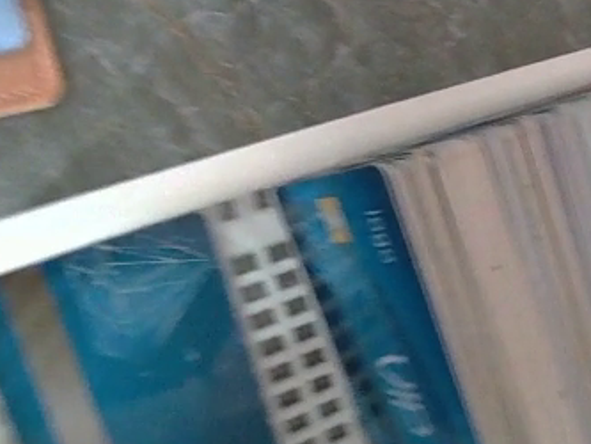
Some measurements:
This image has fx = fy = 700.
Check which of the point at (370, 32) and the point at (469, 318) is farther from the camera.
The point at (370, 32)
Roughly how far is the blue card located at (375, 325) from the white tray located at (389, 132) in the actual scene? I need it in mm.
44 millimetres
Between the blue card located at (375, 325) and the point at (311, 411), which is at greater depth?
The point at (311, 411)
Depth estimate for the white tray located at (389, 132), please. I need it in mm.
149 millimetres
